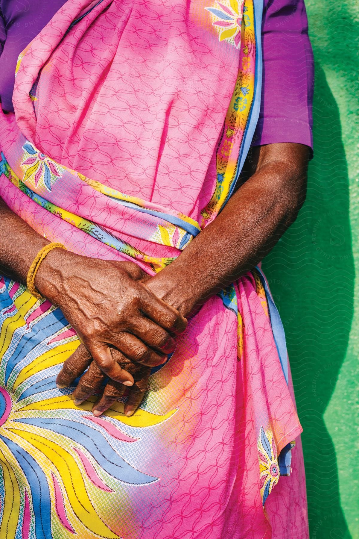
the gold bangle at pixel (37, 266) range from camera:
79.8cm.
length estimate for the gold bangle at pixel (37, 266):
6.2cm.
